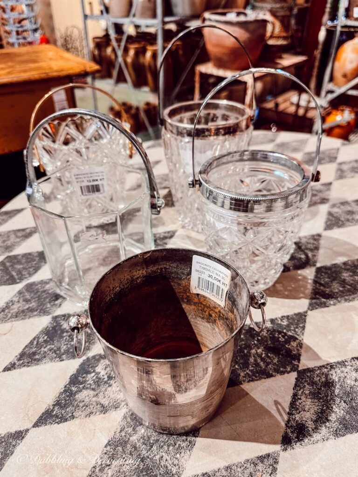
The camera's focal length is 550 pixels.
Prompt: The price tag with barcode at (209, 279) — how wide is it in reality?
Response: ~3.4 cm

